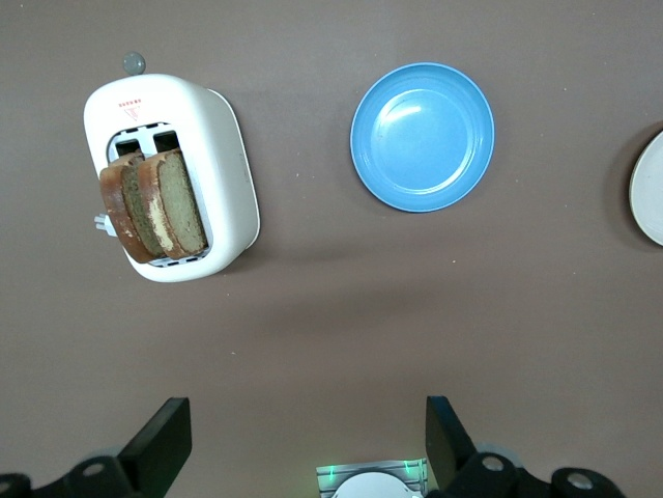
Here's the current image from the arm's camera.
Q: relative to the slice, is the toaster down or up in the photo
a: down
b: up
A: b: up
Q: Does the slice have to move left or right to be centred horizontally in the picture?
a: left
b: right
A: b: right
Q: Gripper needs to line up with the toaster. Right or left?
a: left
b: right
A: a: left
